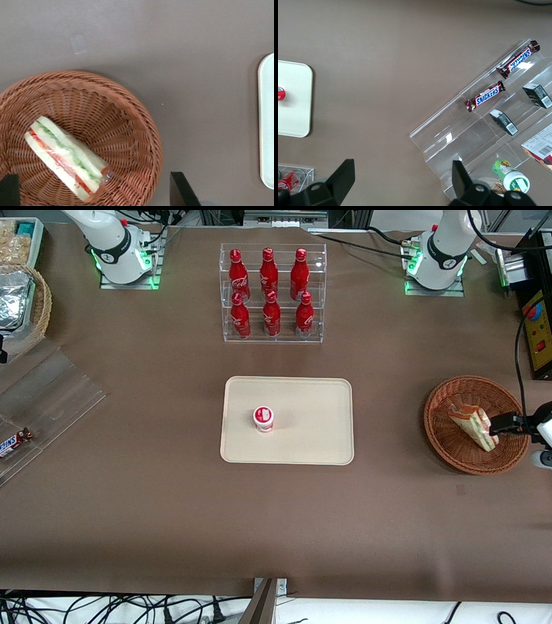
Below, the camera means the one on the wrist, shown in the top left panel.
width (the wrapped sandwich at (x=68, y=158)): 0.056 metres
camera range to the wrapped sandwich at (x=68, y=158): 0.362 metres
